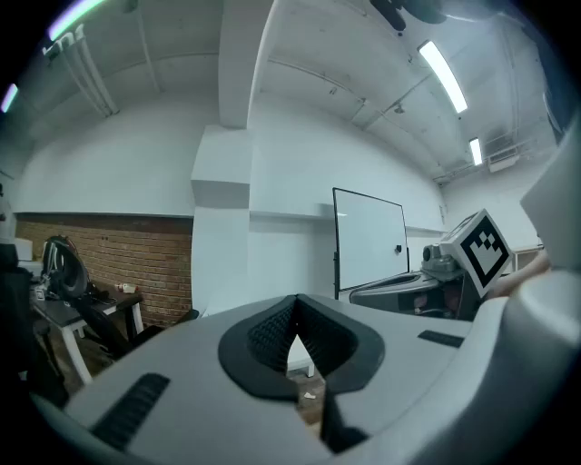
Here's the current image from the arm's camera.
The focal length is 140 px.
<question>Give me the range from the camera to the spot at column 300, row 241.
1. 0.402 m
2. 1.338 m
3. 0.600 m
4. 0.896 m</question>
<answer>2</answer>
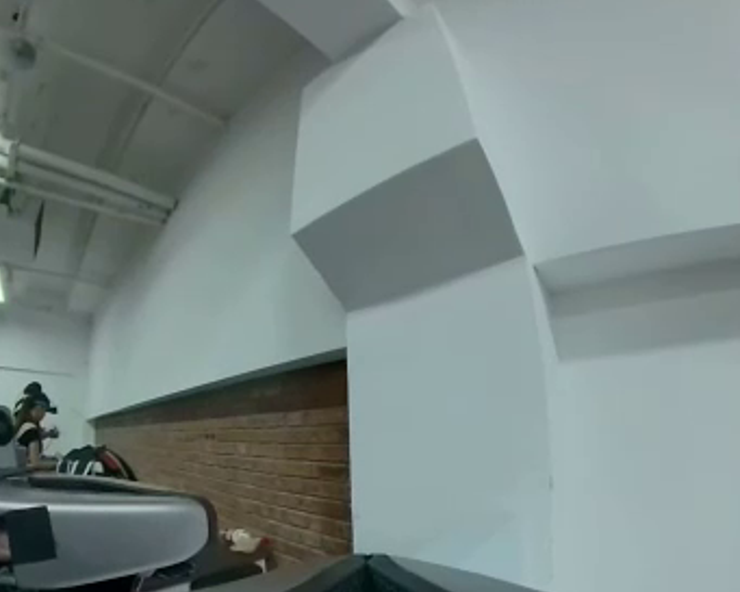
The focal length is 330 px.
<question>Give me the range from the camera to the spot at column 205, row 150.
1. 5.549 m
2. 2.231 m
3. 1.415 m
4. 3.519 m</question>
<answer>2</answer>
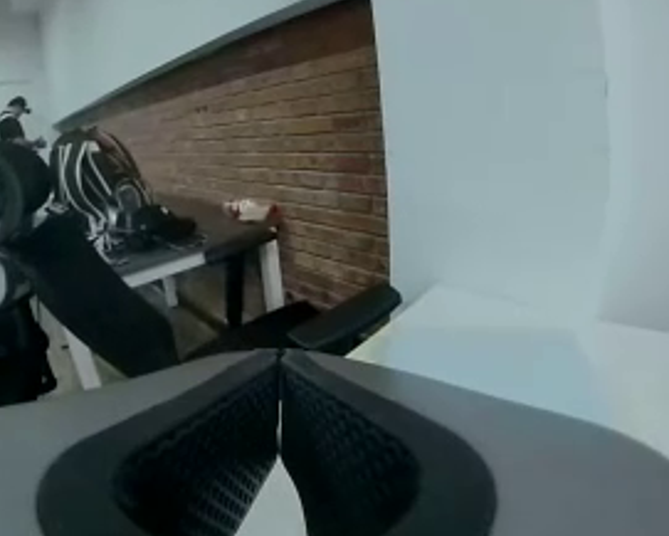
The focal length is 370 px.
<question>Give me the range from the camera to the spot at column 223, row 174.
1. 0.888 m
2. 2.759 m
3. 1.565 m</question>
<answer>3</answer>
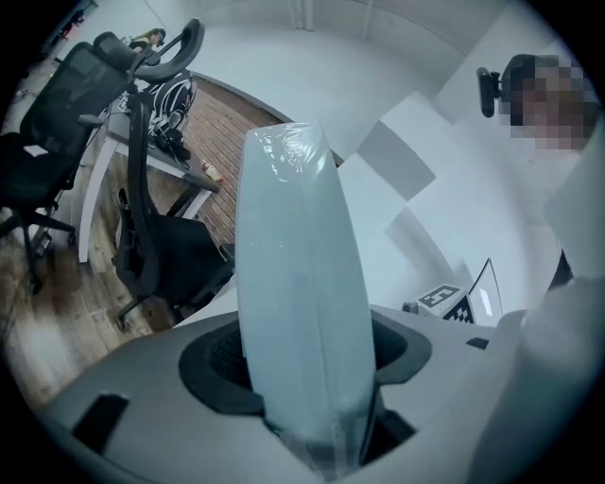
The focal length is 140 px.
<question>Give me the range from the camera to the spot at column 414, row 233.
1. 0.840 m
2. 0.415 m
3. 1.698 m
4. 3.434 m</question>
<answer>1</answer>
